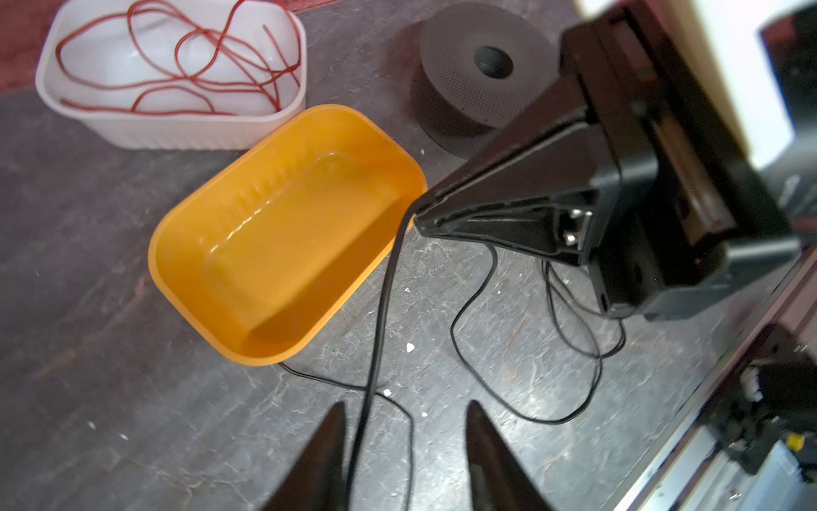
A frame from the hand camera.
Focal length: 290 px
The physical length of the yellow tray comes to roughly 245 mm.
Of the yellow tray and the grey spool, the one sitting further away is the grey spool.
